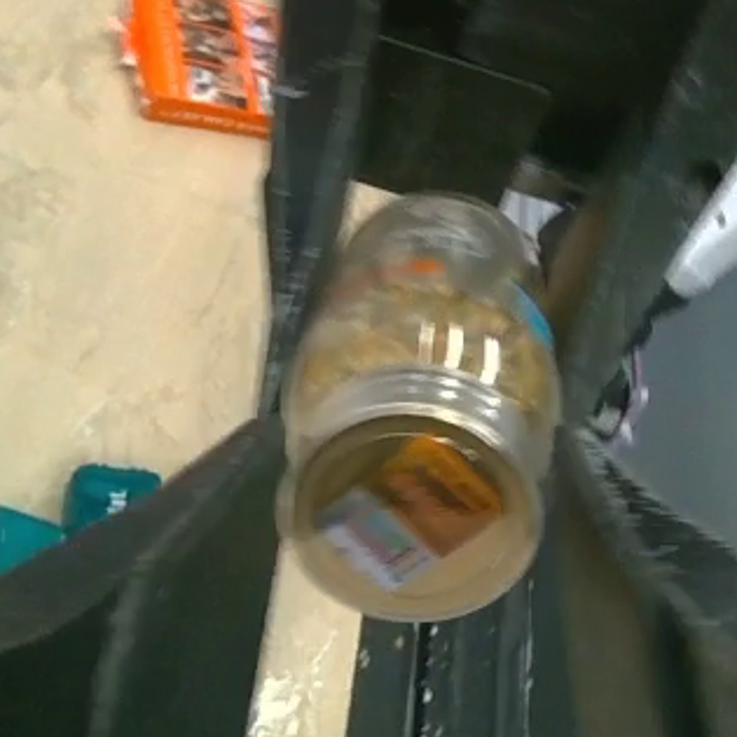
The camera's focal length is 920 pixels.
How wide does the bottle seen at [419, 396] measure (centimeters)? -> 4.6
